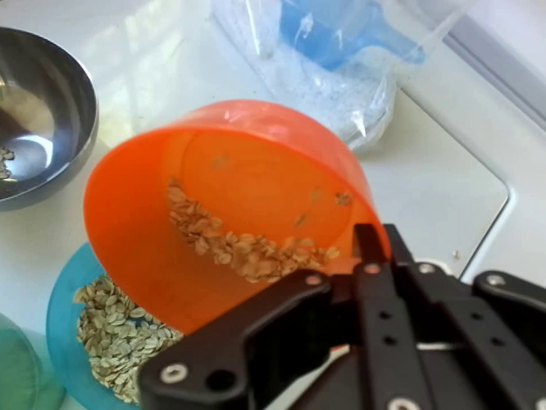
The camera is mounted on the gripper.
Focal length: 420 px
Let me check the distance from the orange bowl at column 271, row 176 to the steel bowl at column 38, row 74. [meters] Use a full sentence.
The straight-line distance between the orange bowl at column 271, row 176 and the steel bowl at column 38, row 74 is 0.200m.
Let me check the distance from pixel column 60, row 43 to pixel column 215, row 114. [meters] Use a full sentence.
The straight-line distance between pixel column 60, row 43 and pixel column 215, row 114 is 0.281m.
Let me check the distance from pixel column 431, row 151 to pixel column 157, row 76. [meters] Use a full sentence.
The straight-line distance between pixel column 431, row 151 and pixel column 157, row 76 is 0.255m.
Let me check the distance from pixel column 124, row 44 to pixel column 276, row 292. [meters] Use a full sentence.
The straight-line distance between pixel column 124, row 44 and pixel column 276, row 292 is 0.318m.
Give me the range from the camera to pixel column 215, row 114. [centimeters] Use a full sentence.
Pixel column 215, row 114 is at a depth of 13.7cm.
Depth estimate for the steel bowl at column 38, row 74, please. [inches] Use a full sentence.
The range from the camera to the steel bowl at column 38, row 74 is 11.3in.
